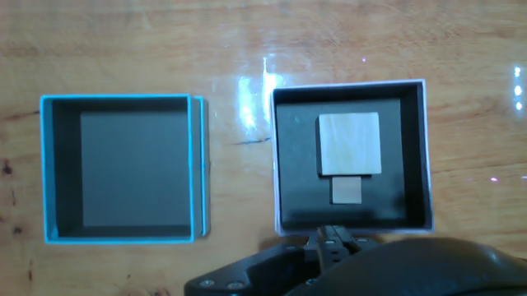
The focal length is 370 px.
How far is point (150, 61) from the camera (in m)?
0.437
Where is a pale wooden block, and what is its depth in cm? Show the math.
Pixel: (350, 136)
Opposite edges: (348, 113), (351, 174)
Size in the image = √((351 − 348)² + (174 − 113)²) = 61 px
Physical size ≈ 5.9 cm
Depth = focal length × physical size / size in the image = 370 × 5.9 / 61 = 35.8 cm
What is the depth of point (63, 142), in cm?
39.7
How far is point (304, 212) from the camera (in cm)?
42.7
